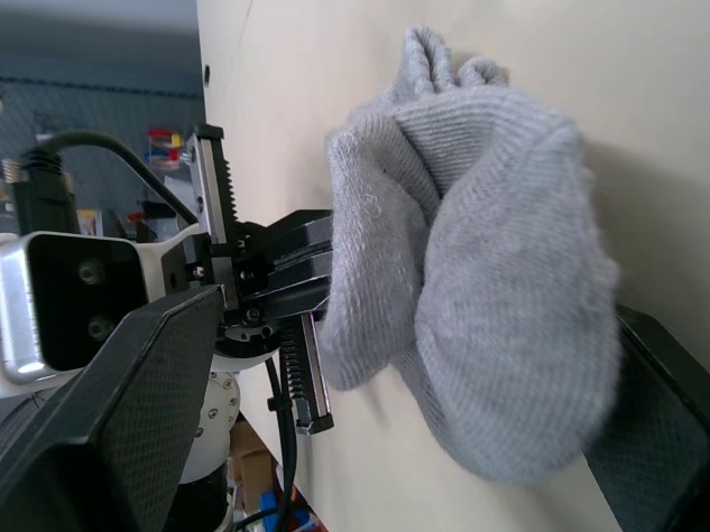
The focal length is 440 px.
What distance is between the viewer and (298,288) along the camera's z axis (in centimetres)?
13.6

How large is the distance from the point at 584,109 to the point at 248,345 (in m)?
0.134

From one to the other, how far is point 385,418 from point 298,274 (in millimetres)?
81

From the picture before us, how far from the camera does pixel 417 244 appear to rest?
3.15 inches

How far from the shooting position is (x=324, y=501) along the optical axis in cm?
26.1

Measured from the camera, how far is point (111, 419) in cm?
5.6

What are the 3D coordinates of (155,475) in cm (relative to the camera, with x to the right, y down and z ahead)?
(-3.0, 3.2, 6.7)

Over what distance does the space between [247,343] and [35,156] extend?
97mm

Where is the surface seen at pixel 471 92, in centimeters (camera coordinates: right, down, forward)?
(2.0, -3.0, 7.6)

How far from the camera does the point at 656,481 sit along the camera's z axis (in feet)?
0.209

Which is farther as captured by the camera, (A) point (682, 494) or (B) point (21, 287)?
(B) point (21, 287)

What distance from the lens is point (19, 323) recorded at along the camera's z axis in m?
0.116

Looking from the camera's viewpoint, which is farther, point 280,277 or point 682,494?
point 280,277

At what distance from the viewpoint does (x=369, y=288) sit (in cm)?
7.3

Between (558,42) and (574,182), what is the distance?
47 millimetres

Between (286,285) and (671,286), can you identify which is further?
(286,285)

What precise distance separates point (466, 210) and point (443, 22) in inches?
3.17

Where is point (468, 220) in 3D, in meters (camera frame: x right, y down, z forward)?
(0.017, -0.007, 0.068)

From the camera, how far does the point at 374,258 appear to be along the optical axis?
7.4 cm

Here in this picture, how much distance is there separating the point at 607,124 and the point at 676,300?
0.112 ft

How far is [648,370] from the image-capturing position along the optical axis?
0.065 m

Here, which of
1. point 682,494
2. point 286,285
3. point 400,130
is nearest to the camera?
point 682,494

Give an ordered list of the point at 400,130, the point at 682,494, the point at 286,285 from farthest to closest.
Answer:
the point at 286,285, the point at 400,130, the point at 682,494
